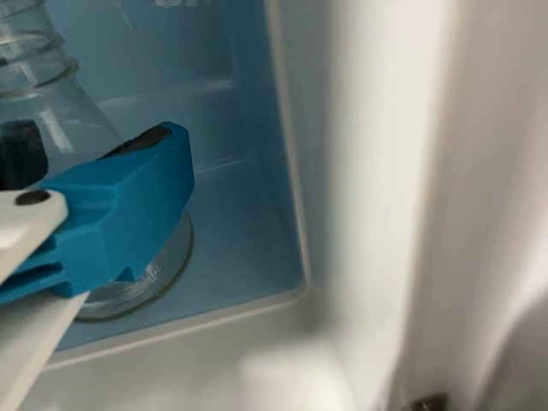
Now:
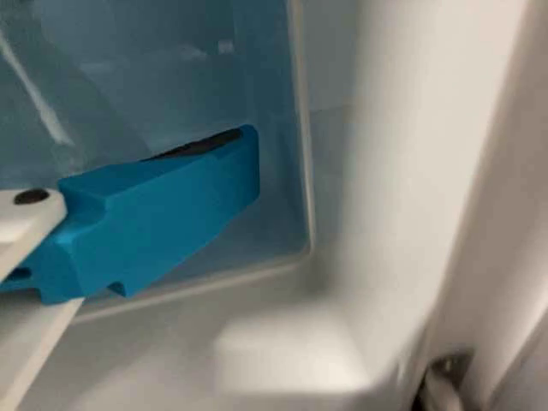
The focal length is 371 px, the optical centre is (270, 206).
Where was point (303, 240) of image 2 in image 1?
[300, 276]
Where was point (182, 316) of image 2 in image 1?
[186, 353]
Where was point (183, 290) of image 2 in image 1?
[187, 327]
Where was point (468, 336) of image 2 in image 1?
[440, 381]
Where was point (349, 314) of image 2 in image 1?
[342, 351]
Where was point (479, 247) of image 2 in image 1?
[435, 308]
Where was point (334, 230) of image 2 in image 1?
[325, 272]
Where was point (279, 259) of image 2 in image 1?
[277, 294]
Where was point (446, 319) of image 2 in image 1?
[418, 367]
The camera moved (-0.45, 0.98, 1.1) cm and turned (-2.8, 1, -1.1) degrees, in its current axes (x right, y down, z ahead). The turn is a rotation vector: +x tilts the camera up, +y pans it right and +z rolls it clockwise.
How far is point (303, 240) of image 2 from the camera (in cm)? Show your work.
Match in image 1: (300, 276)
Lens distortion: small
Corrected for the turn = (300, 276) rotated by (2.8, -1, 1.1) degrees = (292, 258)
Shift in y = 258 - 240 = 18 px
Pixels from centre = 258 - 206 = 52 px
Depth = (focal length * move down - pixels from centre * move ahead) / shift = (371 * 0.98 - 52 * 1.1) / 18 = (363.58 - 57.2) / 18 = 306.38 / 18 = 17.0 cm
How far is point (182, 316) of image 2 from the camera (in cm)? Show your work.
Match in image 1: (186, 353)
Lens distortion: small
Corrected for the turn = (186, 353) rotated by (2.8, -1, 1.1) degrees = (178, 331)
Shift in y = 331 - 316 = 15 px
Pixels from centre = 331 - 206 = 125 px
Depth = (focal length * move down - pixels from centre * move ahead) / shift = (371 * 0.98 - 125 * 1.1) / 15 = (363.58 - 137.5) / 15 = 226.08 / 15 = 15.1 cm
